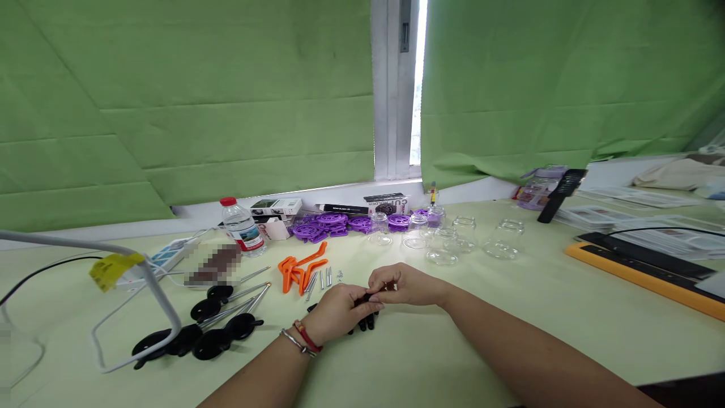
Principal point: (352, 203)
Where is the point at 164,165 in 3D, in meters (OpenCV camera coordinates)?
(-0.545, -0.147, 0.525)

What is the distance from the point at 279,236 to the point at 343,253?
9.03 inches

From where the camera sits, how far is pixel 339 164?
2.077ft

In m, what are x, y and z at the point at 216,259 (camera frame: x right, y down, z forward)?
(-0.344, 0.189, 0.460)

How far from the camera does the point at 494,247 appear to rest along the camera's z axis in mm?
436

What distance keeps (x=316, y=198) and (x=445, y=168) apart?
509 millimetres

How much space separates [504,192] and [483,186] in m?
0.110

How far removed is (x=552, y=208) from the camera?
53.6 cm

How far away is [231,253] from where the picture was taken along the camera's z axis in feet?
1.613

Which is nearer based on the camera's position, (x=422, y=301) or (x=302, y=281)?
(x=422, y=301)

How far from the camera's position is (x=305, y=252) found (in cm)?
51.3

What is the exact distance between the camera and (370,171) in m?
0.670

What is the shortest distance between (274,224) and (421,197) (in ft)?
1.765

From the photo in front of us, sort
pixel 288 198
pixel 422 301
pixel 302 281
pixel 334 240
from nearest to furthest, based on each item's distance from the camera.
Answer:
pixel 422 301 → pixel 302 281 → pixel 334 240 → pixel 288 198

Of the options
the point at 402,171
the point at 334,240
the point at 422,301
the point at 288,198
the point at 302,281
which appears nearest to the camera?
the point at 422,301

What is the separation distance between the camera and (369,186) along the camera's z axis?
2.200 feet

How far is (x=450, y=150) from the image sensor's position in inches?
25.94

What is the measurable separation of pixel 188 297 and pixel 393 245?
48.7 centimetres

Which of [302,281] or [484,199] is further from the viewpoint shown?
[484,199]

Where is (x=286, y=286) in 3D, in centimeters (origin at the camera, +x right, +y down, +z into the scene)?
(-14.0, 23.4, 38.8)

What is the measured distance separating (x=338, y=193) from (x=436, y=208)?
37.0cm

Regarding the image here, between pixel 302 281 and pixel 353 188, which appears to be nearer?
pixel 302 281

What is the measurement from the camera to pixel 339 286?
0.287m
